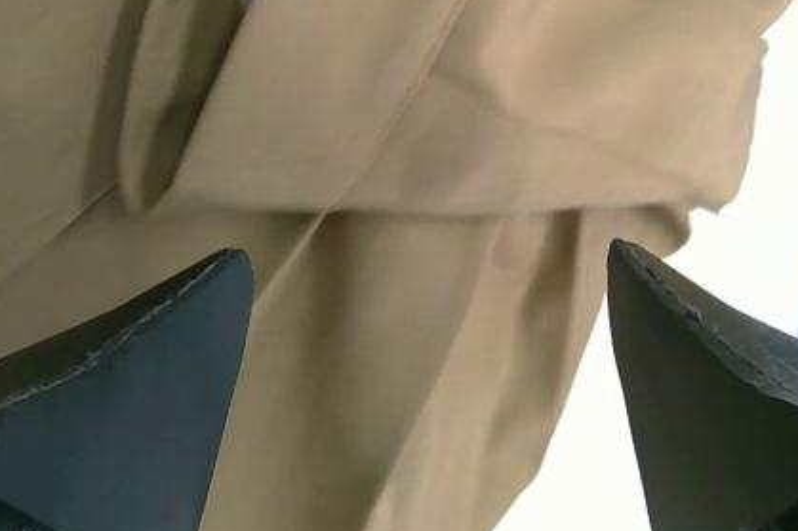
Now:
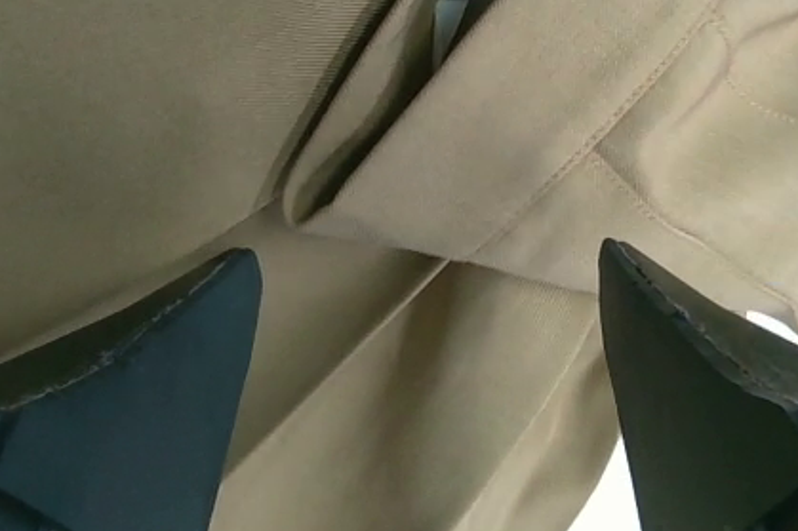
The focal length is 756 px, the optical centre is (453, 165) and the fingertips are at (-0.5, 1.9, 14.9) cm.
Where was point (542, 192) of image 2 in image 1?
[390, 126]
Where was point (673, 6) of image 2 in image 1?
out of view
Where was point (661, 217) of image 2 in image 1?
[523, 124]
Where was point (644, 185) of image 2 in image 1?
[495, 96]
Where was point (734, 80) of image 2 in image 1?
out of view
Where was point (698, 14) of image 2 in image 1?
out of view
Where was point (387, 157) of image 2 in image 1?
[216, 125]
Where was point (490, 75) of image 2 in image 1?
[296, 21]
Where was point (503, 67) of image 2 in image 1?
[307, 10]
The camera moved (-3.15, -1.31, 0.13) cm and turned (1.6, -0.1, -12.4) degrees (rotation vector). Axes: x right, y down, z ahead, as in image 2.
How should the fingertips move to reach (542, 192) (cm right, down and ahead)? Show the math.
In image 1: (390, 126)
Lens distortion: small
With the camera's turn undone = (390, 126) rotated by (-1.6, 0.1, 12.4) degrees = (399, 135)
Disparity in x = 399 - 542 = -143 px
Pixels from centre = 399 - 453 = -54 px
Depth = (focal length * move right - pixels from centre * move ahead) / disparity = (756 * (-3.15) - (-54) * 0.13) / (-143) = (-2381.4 - (-7.02)) / (-143) = -2374.38 / (-143) = 16.6 cm
Right of the camera = (x - centre x) * depth / focal length = (542 - 453) * 16.6 / 756 = 2.0 cm
Down from the camera = (y - centre y) * depth / focal length = (192 - 165) * 16.6 / 756 = 0.6 cm
Offset = (right, down, depth) - fingertips = (2.0, 0.6, 16.6) - (-0.5, 1.9, 14.9) = (2.5, -1.3, 1.7) cm
Between the fingers? no
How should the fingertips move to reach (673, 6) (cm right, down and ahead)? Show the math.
In image 1: out of view, so can't triangulate
Depth by eye: about 15.4 cm
Right of the camera = (x - centre x) * depth / focal length = (673 - 453) * 15.4 / 756 = 4.5 cm
Down from the camera = (y - centre y) * depth / focal length = (6 - 165) * 15.4 / 756 = -3.2 cm
Offset = (right, down, depth) - fingertips = (4.5, -3.2, 15.4) - (-0.5, 1.9, 14.9) = (5.0, -5.1, 0.5) cm
Between the fingers? no
